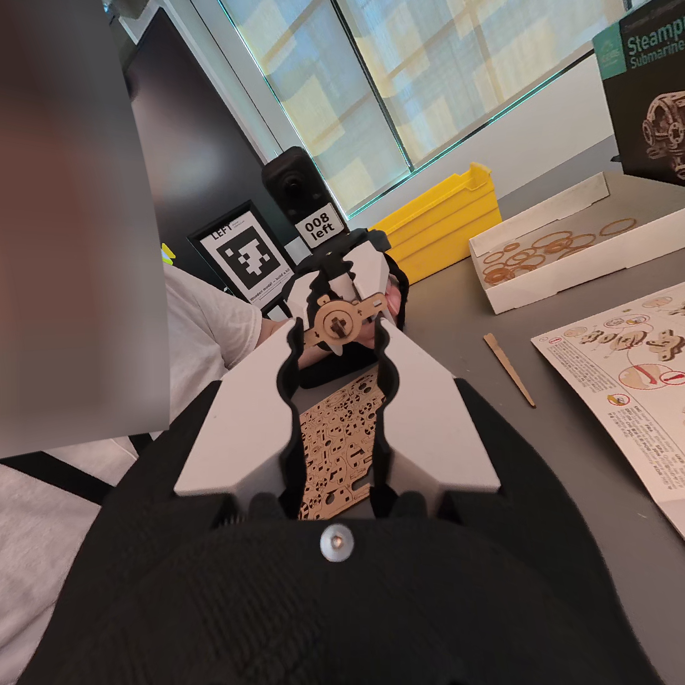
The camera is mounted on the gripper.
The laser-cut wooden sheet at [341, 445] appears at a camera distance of 29.0 cm.
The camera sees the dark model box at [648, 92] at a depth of 25.3 cm.
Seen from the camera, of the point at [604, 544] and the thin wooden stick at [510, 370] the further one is the thin wooden stick at [510, 370].
